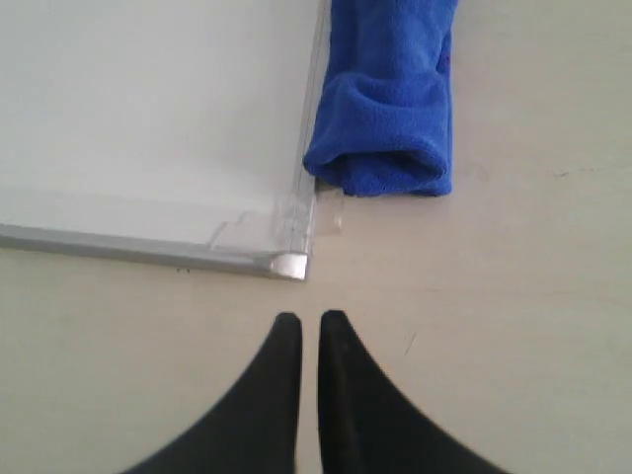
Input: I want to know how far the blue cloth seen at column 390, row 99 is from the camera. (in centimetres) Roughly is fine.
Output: 26 cm, roughly.
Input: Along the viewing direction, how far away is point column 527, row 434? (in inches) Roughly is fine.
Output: I'd say 10 in.
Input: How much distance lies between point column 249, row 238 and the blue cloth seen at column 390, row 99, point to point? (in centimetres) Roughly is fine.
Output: My estimate is 12 cm.
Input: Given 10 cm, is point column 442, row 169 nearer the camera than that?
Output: Nope
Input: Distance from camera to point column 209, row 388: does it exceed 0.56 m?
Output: Nope
